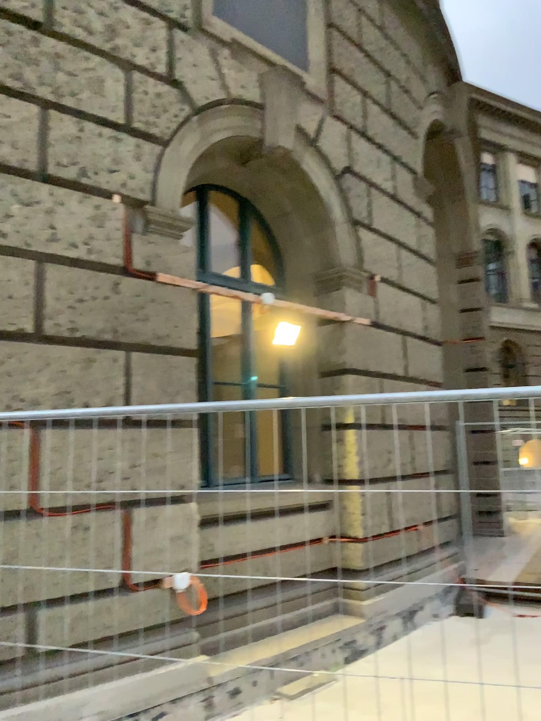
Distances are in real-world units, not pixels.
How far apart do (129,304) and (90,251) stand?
1.39ft

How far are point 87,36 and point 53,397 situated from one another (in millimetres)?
2463

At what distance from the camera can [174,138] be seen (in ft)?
14.6

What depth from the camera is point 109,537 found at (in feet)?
11.8

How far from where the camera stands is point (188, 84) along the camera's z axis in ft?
15.2

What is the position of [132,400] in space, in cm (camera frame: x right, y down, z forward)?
(-89, 31, 390)

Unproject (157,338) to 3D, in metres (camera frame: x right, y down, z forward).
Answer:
(-0.77, -0.10, 4.12)

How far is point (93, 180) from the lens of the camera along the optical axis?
13.1 feet

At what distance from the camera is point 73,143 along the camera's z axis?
12.8 feet

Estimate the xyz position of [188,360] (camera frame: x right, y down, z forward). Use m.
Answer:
(-0.58, 0.06, 4.31)

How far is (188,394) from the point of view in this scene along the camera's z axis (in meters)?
4.32

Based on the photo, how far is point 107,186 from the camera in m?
4.05

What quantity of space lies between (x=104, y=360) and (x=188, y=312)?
0.77 m

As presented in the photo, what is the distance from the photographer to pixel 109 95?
4141mm

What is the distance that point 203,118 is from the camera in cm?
470

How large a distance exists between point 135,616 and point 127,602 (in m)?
0.12
